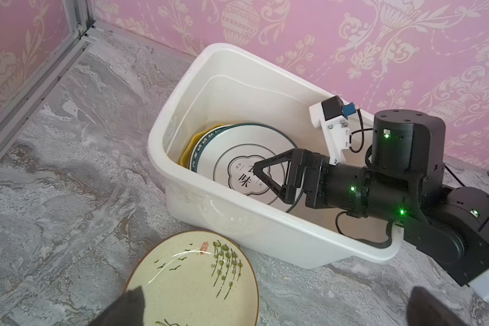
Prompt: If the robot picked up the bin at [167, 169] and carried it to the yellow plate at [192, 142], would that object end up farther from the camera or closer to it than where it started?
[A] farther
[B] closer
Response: [A] farther

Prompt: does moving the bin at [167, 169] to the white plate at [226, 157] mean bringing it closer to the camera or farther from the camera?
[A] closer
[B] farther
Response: [B] farther

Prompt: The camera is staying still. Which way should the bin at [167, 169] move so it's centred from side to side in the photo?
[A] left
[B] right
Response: [B] right

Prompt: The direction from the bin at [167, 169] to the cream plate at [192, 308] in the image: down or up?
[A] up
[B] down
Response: [B] down

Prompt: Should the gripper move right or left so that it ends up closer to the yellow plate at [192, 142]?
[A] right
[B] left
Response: [B] left

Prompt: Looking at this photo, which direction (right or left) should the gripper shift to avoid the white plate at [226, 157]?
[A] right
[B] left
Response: [A] right

